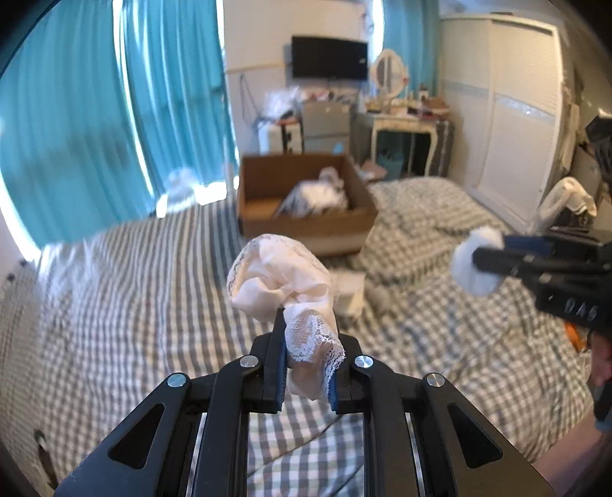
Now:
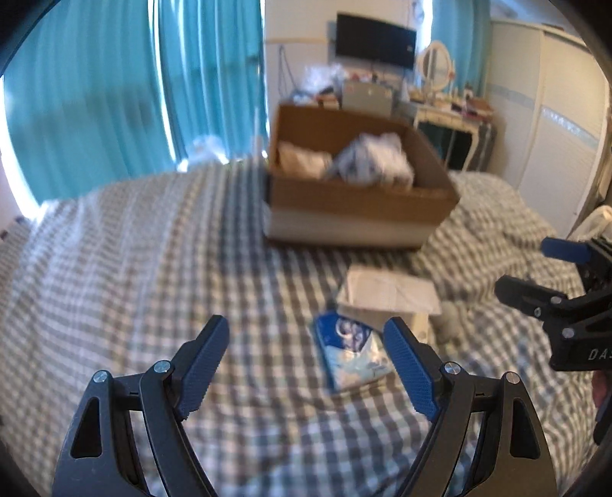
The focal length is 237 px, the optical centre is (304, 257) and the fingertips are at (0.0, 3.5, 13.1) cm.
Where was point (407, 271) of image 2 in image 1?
[348, 269]
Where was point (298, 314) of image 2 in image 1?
[272, 305]
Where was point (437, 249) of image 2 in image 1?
[373, 249]
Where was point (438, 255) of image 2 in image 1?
[374, 254]
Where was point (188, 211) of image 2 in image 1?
[185, 246]
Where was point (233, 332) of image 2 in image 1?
[230, 324]
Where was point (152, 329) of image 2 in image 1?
[173, 332]
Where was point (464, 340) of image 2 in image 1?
[399, 313]
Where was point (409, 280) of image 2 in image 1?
[346, 276]
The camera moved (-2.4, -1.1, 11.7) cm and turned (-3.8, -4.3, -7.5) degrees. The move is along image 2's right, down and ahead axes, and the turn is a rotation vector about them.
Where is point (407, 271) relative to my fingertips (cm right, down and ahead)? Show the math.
Same point in image 1: (348, 269)
Lens distortion: too large to triangulate
Depth by eye ≈ 27.5 cm
Right of the camera ≈ 12.7 cm
Down from the camera ≈ 1.7 cm
Offset = (right, down, depth) - fingertips = (12.7, 1.7, 27.5) - (0.0, 3.5, 13.1) = (12.7, -1.8, 14.4) cm
Would closing now pinch that exact spot? no
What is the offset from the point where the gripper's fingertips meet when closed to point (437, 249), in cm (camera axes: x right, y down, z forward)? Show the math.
Same point in image 1: (373, 249)
Lens distortion: too large to triangulate
Depth by eye ≈ 29.0 cm
Right of the camera ≈ 18.3 cm
Down from the camera ≈ -1.2 cm
Offset = (right, down, depth) - fingertips = (18.3, -1.2, 29.0) - (0.0, 3.5, 13.1) = (18.3, -4.7, 15.9) cm
Would closing now pinch that exact spot? no
